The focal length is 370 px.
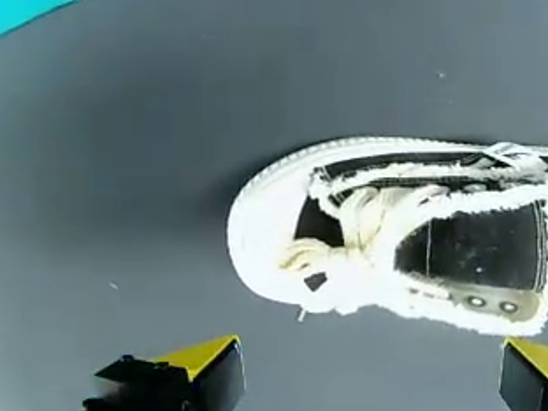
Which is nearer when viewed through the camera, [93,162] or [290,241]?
[290,241]

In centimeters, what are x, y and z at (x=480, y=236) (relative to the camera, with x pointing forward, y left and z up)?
(15.4, -9.6, -1.5)

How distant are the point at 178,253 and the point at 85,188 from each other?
0.094m

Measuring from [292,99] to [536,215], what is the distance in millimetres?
164

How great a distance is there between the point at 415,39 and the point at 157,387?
0.787 ft

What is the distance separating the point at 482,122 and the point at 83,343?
38.5cm

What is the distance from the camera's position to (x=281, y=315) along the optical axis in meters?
0.269

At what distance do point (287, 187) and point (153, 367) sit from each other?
13.5 cm

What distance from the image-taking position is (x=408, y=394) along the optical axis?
0.271 m

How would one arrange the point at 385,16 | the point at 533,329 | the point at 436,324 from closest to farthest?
1. the point at 533,329
2. the point at 385,16
3. the point at 436,324

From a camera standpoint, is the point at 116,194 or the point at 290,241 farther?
the point at 116,194

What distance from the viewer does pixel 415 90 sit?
0.737 ft

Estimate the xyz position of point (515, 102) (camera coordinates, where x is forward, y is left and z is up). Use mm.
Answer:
(215, -166, 76)

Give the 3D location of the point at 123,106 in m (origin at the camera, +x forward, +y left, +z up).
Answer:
(0.253, 0.114, 0.071)

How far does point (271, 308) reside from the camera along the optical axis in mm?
269

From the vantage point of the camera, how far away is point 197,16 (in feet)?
0.768

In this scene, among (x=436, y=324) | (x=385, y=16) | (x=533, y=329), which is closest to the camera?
(x=533, y=329)

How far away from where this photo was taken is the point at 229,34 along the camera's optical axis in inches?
9.21

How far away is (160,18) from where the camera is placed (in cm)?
23.8

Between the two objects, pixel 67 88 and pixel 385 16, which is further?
pixel 67 88

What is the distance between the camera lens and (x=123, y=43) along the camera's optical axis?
9.62 inches

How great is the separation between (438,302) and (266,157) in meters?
0.144

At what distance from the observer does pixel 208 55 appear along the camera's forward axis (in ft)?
0.782
